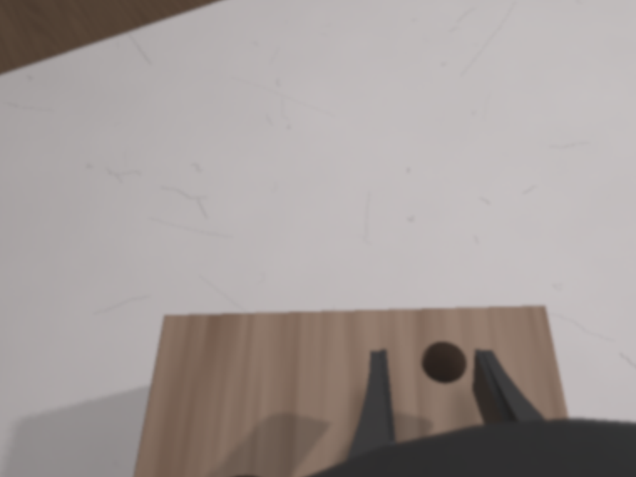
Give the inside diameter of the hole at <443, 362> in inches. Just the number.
0.4

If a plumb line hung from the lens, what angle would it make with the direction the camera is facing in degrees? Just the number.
36

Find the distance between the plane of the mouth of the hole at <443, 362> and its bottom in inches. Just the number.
0.8

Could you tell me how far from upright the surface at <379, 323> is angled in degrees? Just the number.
90

